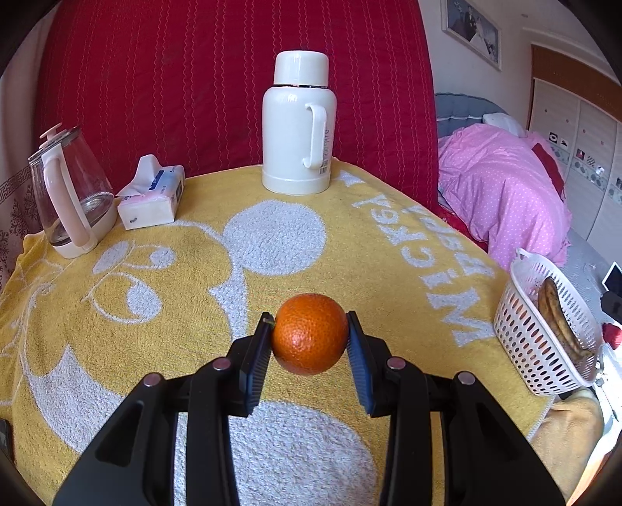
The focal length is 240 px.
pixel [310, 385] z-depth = 16.1 cm
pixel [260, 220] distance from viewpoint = 31.9 cm
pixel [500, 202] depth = 79.2 cm
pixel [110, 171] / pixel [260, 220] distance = 64.1 cm
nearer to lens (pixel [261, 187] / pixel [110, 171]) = pixel [261, 187]
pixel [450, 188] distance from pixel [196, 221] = 123.1 cm
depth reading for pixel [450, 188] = 107.3 cm
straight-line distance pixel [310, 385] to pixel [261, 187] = 33.7 cm
